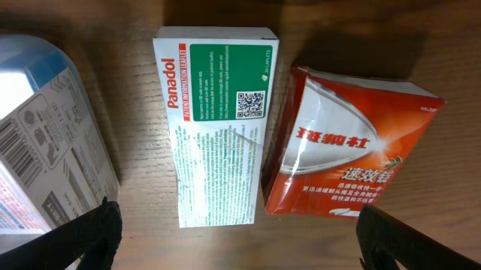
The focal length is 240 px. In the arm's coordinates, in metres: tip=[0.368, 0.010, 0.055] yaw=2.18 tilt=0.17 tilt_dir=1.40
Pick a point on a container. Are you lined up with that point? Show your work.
Container: pixel (34, 89)
Where the gripper would land: (229, 162)
Offset right in the picture ≈ -0.076 m
Offset up in the picture ≈ 0.045 m
Picture right, in the arm's axes = (cos(yaw), sin(yaw)) = (cos(2.18), sin(2.18)) = (-0.572, 0.820)
Picture up, in the arm's axes = (-sin(yaw), cos(yaw)) = (-0.820, -0.572)
Move = offset right × picture right + offset up × picture up = -0.076 × (-0.572, 0.820) + 0.045 × (-0.820, -0.572) = (0.007, -0.088) m
Target = tip + move = (0.368, 0.010) + (0.007, -0.088) = (0.375, -0.078) m
Distance to move = √(0.007² + (-0.088)²) = 0.088 m
Lined up (within 0.02 m)? 0.088 ≥ 0.02, so no
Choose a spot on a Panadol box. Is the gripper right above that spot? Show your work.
Panadol box: pixel (216, 128)
Where the gripper would land: (229, 162)
Offset right in the picture ≈ -0.007 m
Offset up in the picture ≈ 0.020 m
Picture right, in the arm's axes = (cos(yaw), sin(yaw)) = (cos(2.18), sin(2.18)) = (-0.572, 0.820)
Picture up, in the arm's axes = (-sin(yaw), cos(yaw)) = (-0.820, -0.572)
Move = offset right × picture right + offset up × picture up = -0.007 × (-0.572, 0.820) + 0.020 × (-0.820, -0.572) = (-0.012, -0.017) m
Target = tip + move = (0.368, 0.010) + (-0.012, -0.017) = (0.356, -0.007) m
Distance to move = √((-0.012)² + (-0.017)²) = 0.021 m
Lined up (within 0.02 m)? 0.021 ≥ 0.02, so no
